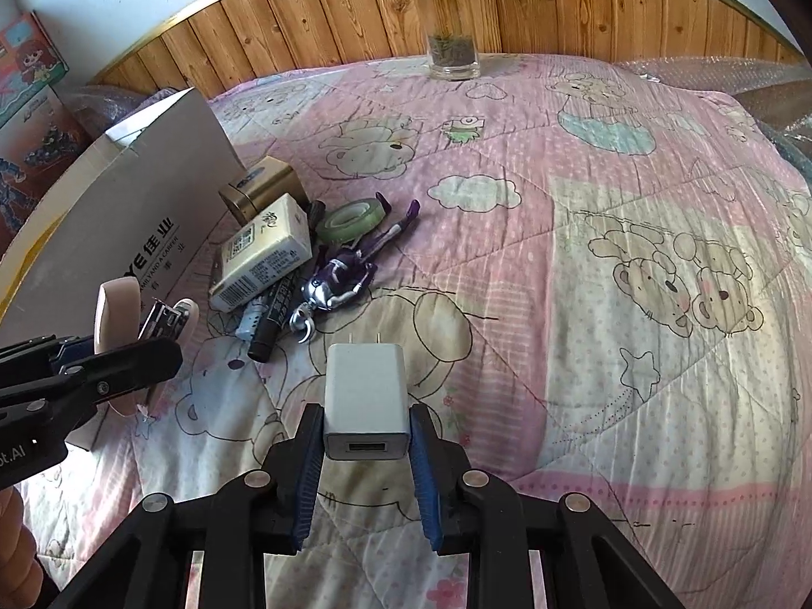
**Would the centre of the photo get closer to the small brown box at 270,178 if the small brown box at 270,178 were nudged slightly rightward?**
yes

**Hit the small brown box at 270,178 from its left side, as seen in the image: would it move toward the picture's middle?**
yes

